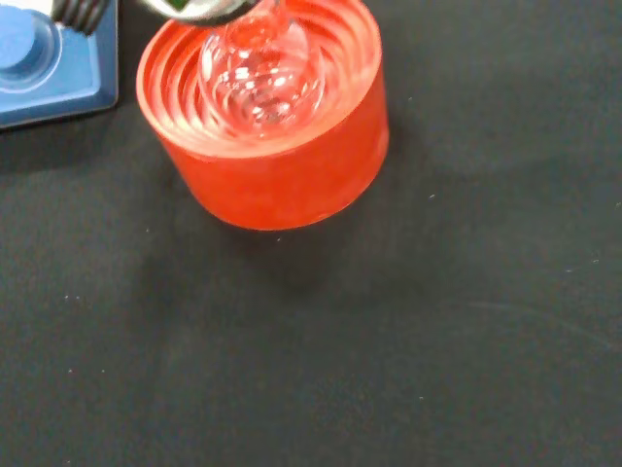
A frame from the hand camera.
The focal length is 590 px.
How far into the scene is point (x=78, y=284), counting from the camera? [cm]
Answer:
around 24.2 centimeters
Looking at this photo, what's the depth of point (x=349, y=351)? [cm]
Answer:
around 21.0 centimeters
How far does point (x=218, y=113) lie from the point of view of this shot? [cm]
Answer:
around 22.8 centimeters
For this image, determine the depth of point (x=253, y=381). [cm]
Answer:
around 21.0 centimeters
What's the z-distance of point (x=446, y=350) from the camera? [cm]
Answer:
around 20.5 centimeters
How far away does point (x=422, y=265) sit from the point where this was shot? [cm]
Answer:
around 22.3 centimeters
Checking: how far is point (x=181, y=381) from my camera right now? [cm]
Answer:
around 21.5 centimeters
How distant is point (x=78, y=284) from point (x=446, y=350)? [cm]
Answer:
around 14.7 centimeters
